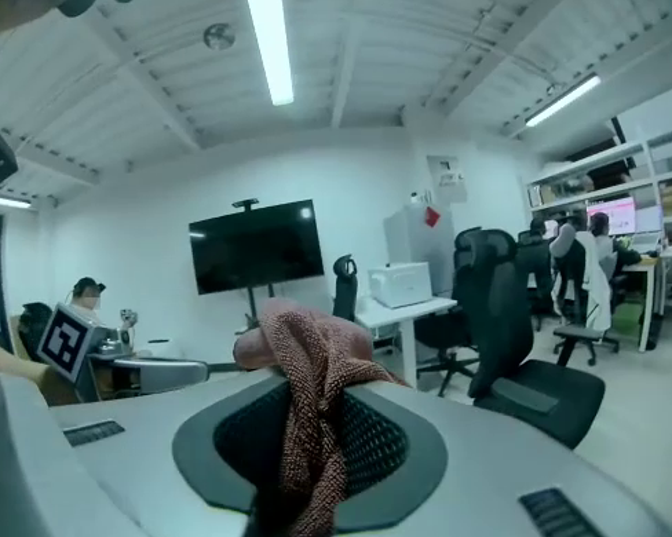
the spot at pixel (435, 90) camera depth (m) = 2.603
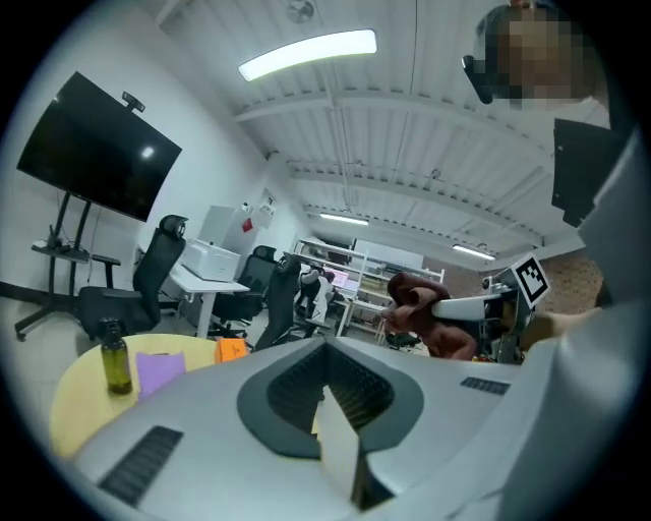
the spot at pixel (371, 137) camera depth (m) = 2.204
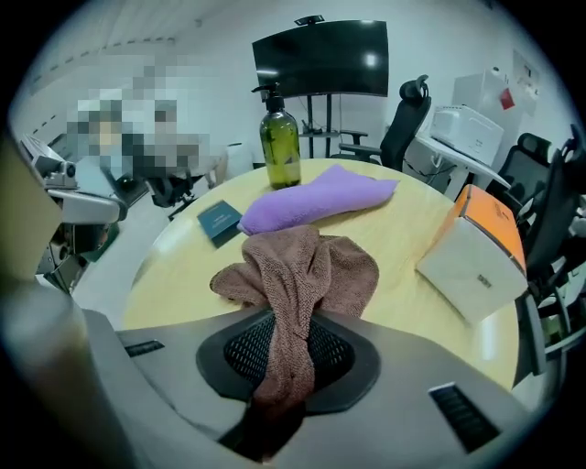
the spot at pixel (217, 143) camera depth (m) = 2.611
